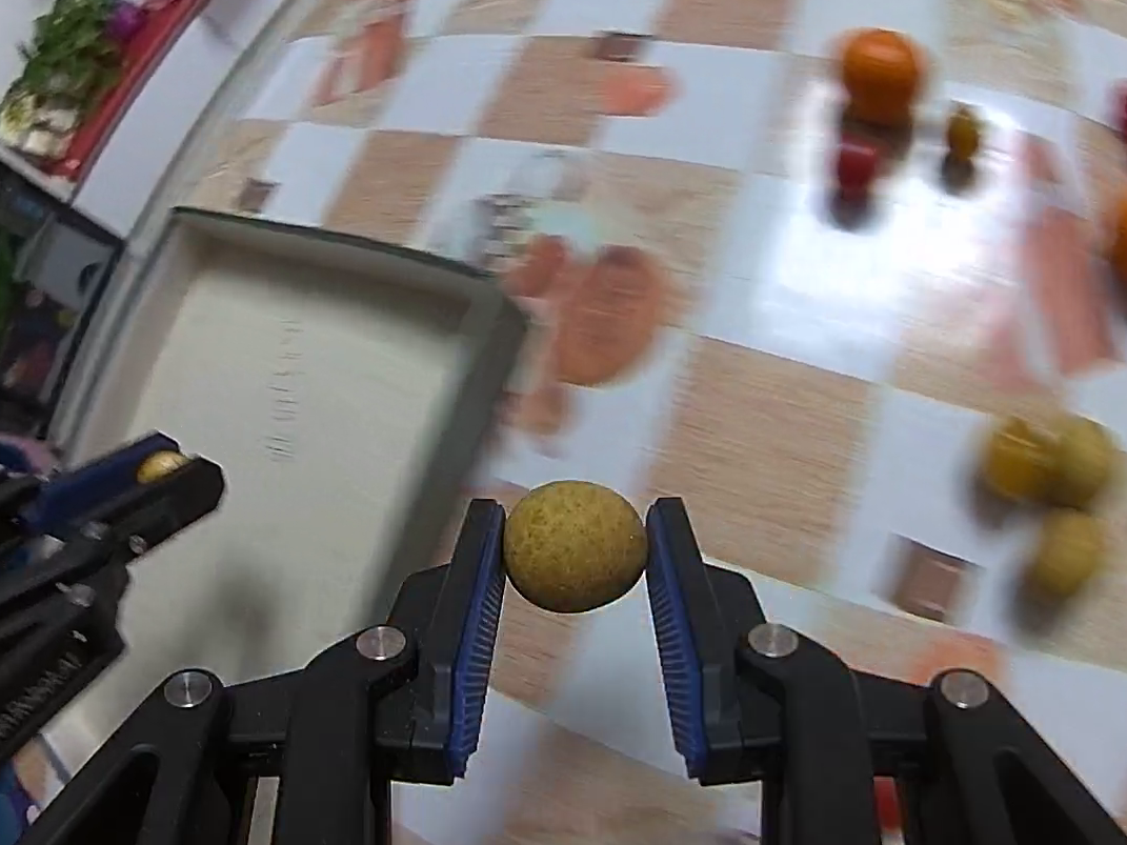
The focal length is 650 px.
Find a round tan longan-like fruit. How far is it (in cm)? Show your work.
Pixel: (576, 547)
Edges: (575, 480), (575, 615)
Apparent size = 615 - 480 = 135 px
Real size ≈ 2.5 cm
Depth = focal length * real size / apparent size = 650 * 2.5 / 135 = 12.0 cm
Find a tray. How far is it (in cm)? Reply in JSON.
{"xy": [295, 366], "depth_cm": 25.5}
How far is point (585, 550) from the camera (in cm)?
11.0
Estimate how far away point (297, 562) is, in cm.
22.2
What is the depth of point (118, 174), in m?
1.201
